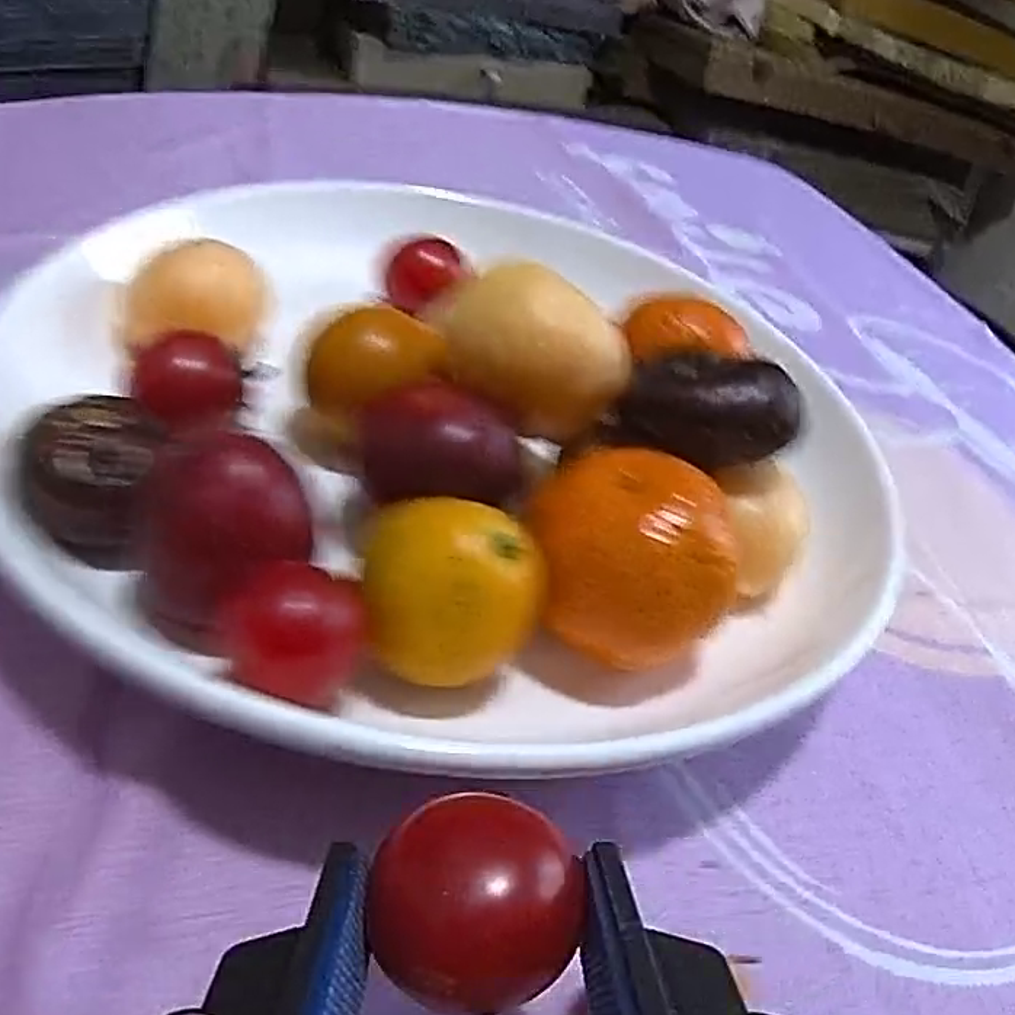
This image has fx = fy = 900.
Prompt: Would you say the pale yellow fruit seen at (531, 343) is wider than 0.1 m? Format: JSON
Response: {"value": false}

Prompt: For this photo, is the red tomato seen at (474, 887) or the white plate seen at (47, 343) closer to the camera? Format: JSON
Response: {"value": "red tomato"}

Prompt: Quick one: depth of the pale yellow fruit seen at (531, 343) (metres)? A rough figure will do. Format: JSON
Response: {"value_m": 0.20}

